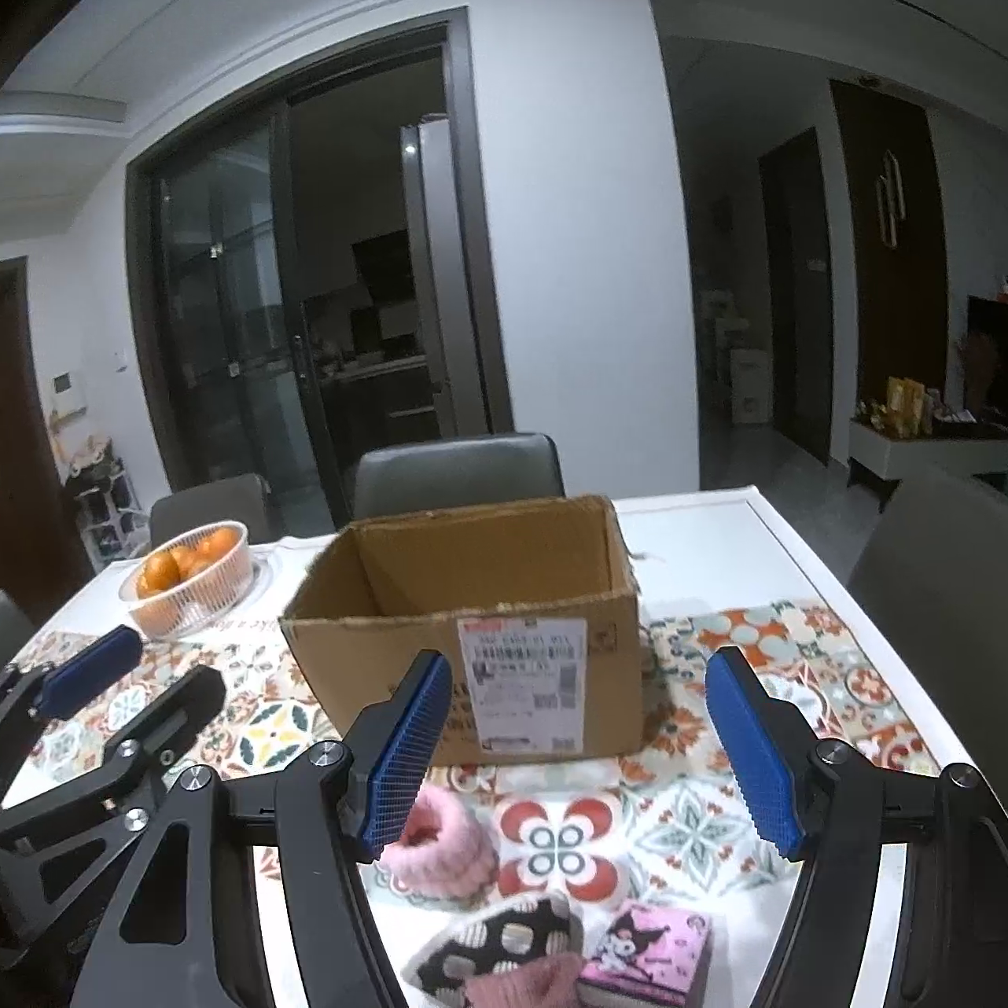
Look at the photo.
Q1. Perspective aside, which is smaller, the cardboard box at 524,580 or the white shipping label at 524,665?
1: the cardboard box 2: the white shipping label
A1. 2

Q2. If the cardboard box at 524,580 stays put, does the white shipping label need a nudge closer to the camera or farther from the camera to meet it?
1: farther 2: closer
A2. 1

